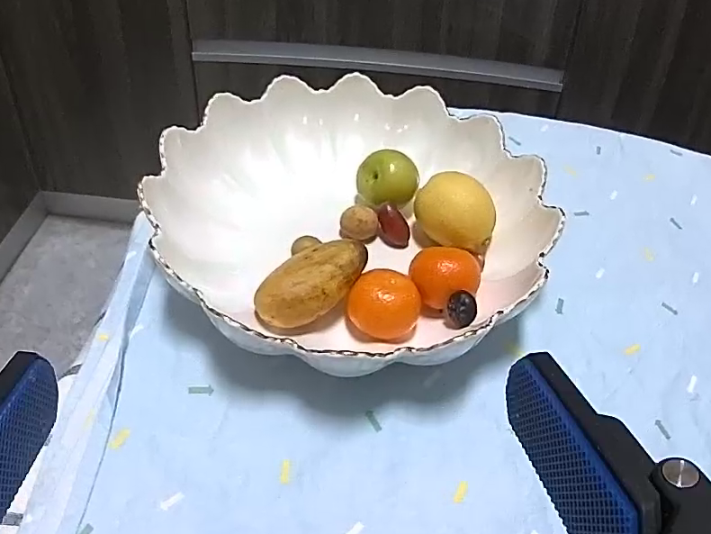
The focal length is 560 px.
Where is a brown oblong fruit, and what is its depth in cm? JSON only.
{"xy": [310, 284], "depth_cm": 32.2}
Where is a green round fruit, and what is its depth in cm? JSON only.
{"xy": [387, 176], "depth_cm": 40.2}
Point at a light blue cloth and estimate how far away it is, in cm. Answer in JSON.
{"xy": [334, 532], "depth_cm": 24.5}
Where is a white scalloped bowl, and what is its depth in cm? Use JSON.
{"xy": [251, 164], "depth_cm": 44.8}
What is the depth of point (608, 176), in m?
0.470
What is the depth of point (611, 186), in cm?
45.8
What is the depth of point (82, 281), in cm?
103.6
